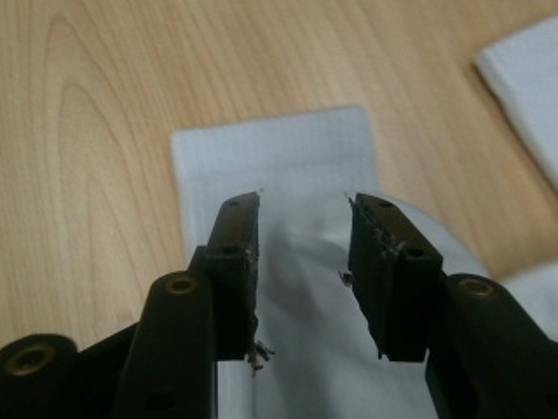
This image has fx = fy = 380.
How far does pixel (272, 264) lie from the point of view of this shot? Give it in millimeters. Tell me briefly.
The depth is 116 millimetres.

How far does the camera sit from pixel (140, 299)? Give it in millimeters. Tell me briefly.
127 millimetres, roughly.

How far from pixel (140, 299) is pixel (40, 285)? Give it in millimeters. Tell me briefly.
Roughly 34 millimetres in a straight line.

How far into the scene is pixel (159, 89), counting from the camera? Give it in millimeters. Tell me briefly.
Its depth is about 143 millimetres.

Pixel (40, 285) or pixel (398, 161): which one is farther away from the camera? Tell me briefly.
Farther: pixel (398, 161)

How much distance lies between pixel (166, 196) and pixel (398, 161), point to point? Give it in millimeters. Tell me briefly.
That's roughly 88 millimetres.

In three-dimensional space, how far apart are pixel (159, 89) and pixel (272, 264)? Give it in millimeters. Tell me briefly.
Straight line: 81 millimetres.

